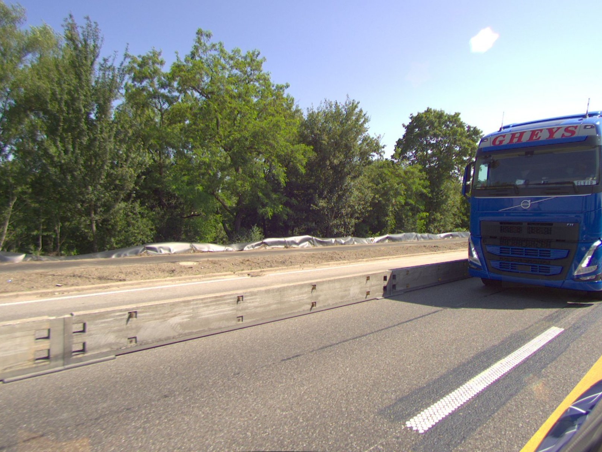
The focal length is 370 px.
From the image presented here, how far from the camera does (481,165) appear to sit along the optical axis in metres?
8.82

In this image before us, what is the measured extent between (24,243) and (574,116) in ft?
54.6

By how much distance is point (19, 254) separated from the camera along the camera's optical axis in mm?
11423

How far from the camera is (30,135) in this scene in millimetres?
13323

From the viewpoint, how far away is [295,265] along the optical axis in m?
12.1

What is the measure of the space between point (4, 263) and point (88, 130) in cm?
647

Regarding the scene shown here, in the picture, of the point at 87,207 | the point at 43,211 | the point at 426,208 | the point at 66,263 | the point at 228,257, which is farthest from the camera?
the point at 426,208

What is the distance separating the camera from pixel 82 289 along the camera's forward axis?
307 inches

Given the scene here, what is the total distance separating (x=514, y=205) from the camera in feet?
26.6

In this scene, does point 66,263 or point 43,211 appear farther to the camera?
point 43,211

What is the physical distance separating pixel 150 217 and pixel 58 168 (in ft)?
13.3

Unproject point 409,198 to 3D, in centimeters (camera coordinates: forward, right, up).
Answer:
(2909, 829, 203)

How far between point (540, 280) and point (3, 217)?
51.9 feet

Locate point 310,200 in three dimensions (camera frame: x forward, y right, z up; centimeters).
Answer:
(2317, 55, 151)

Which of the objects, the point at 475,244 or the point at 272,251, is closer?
the point at 475,244

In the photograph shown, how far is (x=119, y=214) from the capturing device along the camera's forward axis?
14.5 meters

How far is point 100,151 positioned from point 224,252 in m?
5.78

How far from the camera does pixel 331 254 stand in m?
14.7

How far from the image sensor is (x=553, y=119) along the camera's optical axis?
869 centimetres

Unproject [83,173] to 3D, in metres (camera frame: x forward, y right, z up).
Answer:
(13.97, -8.40, 1.94)

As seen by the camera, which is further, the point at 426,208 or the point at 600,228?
the point at 426,208

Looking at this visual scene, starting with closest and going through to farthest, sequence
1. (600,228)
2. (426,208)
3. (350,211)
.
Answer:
(600,228) < (350,211) < (426,208)

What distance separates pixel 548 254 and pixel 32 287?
34.1 feet
